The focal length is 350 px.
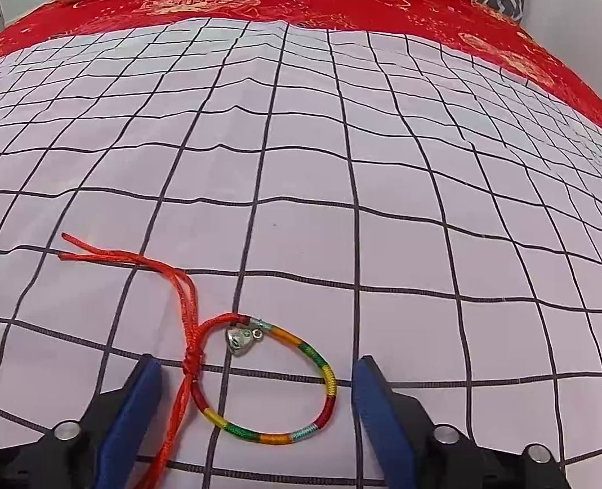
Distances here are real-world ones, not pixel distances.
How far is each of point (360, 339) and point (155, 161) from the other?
13.6 cm

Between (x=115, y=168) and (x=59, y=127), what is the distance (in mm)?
84

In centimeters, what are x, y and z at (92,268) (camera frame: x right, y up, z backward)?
(-8.4, -0.8, -12.2)

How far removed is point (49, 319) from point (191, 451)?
0.075 meters

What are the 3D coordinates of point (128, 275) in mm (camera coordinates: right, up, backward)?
(-67, -11, -123)

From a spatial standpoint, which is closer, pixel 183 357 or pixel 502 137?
pixel 183 357

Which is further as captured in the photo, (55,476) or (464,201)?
(464,201)

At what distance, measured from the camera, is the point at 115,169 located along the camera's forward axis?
0.163 meters

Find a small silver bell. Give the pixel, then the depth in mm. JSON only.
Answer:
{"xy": [240, 340], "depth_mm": 112}

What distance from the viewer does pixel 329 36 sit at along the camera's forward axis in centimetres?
34.2

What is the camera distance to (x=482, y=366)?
0.386ft

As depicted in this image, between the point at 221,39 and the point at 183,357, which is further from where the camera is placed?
the point at 221,39

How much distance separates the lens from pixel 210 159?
0.174m

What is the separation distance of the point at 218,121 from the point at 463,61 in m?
0.343

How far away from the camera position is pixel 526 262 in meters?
0.156

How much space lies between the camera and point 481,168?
8.02 inches

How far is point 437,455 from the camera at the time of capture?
0.217 feet

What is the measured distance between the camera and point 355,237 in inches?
5.81
